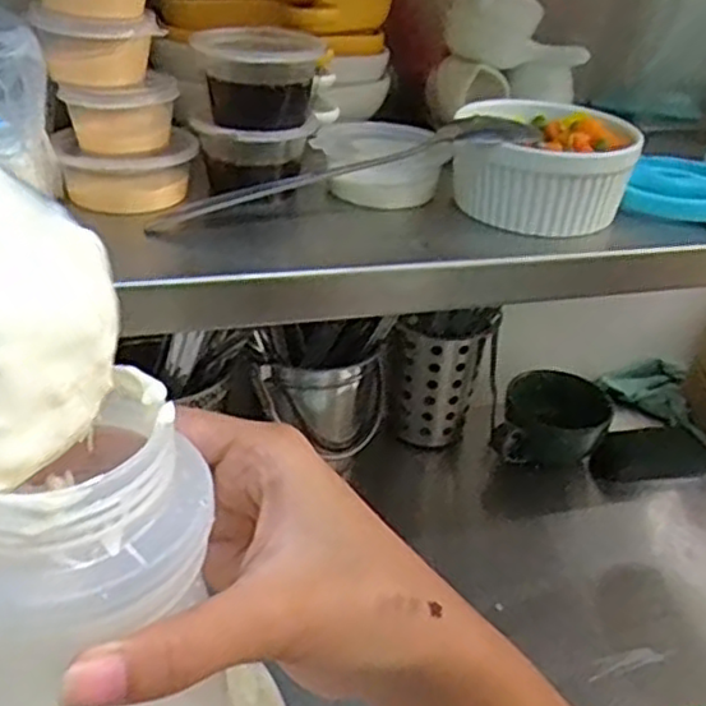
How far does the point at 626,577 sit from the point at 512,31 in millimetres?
437

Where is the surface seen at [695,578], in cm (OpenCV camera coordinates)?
(29.2, 19.3, 68.1)

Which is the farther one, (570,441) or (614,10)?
(570,441)

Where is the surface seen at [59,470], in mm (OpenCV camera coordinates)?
(-82, 33, 226)

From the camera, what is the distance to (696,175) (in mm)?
459

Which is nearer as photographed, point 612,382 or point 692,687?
point 692,687

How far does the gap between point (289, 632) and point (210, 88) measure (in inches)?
11.41

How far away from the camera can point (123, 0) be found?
37.3 cm

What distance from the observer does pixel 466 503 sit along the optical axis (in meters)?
0.805

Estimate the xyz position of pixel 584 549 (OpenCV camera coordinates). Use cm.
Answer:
(19.5, 16.6, 67.4)

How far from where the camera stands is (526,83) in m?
0.539

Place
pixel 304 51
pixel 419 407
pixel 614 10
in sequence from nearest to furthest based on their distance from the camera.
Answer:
1. pixel 304 51
2. pixel 614 10
3. pixel 419 407

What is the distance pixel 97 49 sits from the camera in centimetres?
37.4

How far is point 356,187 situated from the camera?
426mm

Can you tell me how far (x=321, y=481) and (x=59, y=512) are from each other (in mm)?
84

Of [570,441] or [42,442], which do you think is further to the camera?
[570,441]

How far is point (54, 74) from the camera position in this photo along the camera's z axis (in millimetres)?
381

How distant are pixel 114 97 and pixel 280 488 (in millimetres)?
246

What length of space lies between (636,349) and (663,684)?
0.452 meters

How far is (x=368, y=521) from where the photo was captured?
0.232 metres

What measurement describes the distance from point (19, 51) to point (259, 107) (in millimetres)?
111

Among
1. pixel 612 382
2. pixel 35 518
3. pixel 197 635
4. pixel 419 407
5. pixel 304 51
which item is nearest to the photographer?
pixel 35 518

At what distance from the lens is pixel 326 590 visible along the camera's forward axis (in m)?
0.209
